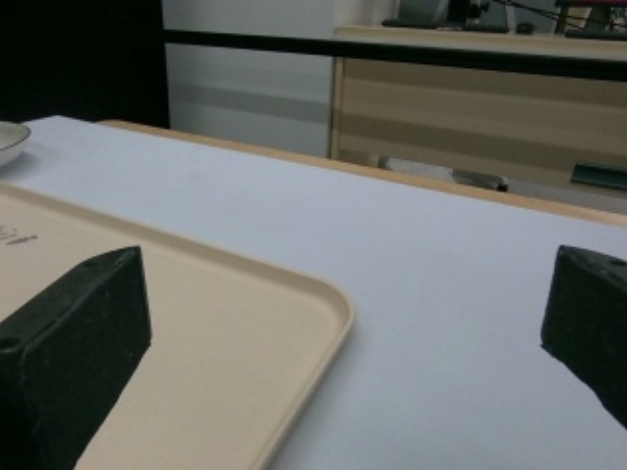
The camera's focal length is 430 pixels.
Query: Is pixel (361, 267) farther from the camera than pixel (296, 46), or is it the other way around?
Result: Pixel (296, 46) is deeper.
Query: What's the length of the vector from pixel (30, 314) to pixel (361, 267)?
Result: About 246 millimetres apart.
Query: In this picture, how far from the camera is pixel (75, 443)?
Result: 68 millimetres, roughly.
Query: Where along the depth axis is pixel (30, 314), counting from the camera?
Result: About 66 millimetres.
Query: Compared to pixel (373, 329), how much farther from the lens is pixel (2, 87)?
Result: 625 millimetres farther.
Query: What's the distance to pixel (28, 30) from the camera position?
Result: 883 millimetres from the camera.
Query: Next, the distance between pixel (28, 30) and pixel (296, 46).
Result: The distance is about 619 millimetres.
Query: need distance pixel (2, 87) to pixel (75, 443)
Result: The distance is about 1053 millimetres.
